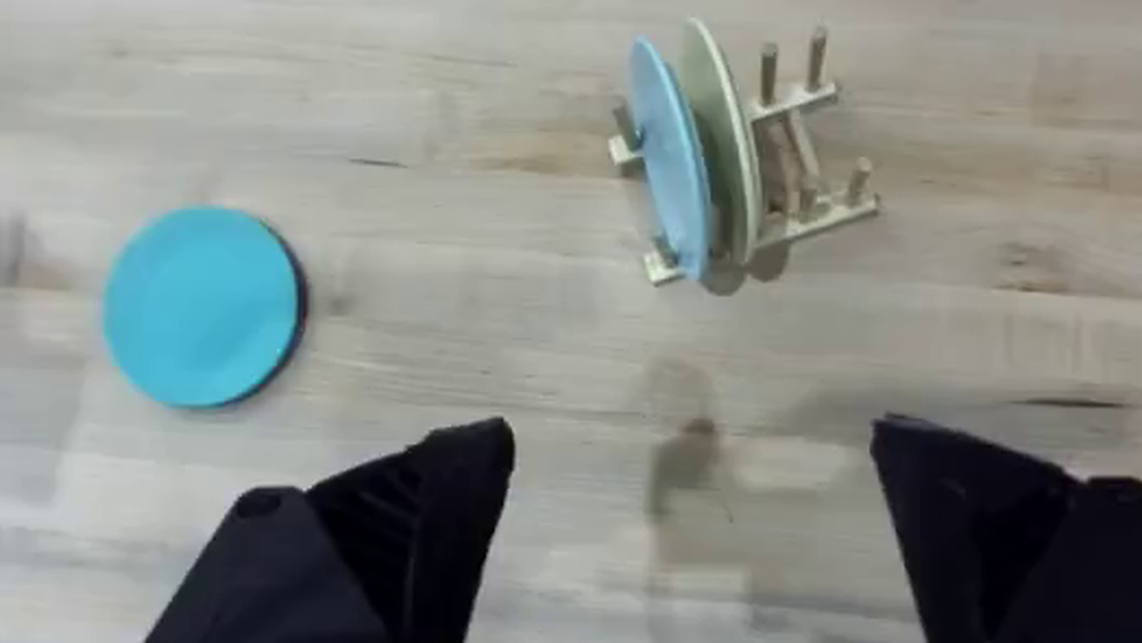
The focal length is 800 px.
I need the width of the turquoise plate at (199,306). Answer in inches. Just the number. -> 4.7
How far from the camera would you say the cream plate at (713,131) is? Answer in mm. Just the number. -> 343
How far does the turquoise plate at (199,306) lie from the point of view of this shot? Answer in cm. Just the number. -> 45.6
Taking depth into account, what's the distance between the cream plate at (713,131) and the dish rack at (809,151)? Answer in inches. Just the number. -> 4.2
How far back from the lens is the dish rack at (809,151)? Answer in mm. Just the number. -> 433
